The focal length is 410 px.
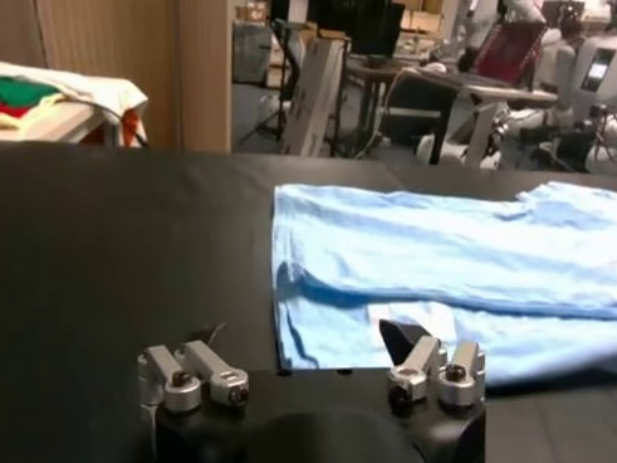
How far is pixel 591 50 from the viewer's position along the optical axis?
176.4 centimetres

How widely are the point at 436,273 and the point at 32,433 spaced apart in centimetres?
30.1

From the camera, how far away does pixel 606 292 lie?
358 millimetres

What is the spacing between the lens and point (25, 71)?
756mm

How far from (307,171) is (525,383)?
0.360m

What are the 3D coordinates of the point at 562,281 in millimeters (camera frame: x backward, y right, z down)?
(-370, 222, 43)

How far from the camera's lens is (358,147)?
7.630ft

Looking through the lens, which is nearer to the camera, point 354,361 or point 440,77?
point 354,361

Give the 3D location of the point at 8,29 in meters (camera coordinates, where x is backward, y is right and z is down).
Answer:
(-1.433, -1.088, -0.730)

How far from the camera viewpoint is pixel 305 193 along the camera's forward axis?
0.460 metres

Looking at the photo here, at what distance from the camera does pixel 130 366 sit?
0.771 feet

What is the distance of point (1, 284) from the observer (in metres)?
0.282

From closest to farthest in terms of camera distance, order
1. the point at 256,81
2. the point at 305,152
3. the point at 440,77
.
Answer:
the point at 440,77
the point at 305,152
the point at 256,81

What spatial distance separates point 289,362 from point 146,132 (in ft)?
5.867

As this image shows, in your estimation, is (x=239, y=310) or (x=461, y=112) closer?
(x=239, y=310)

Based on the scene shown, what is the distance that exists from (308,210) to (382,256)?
3.79 inches

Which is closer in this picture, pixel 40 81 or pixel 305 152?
pixel 40 81

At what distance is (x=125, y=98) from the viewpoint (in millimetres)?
984

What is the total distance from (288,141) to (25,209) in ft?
8.943

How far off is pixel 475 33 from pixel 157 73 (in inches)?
79.33

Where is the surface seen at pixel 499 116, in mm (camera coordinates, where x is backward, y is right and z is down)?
(-2005, 910, -548)

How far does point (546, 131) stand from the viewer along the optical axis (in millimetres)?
1969

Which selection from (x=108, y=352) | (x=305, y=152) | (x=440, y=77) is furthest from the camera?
(x=305, y=152)
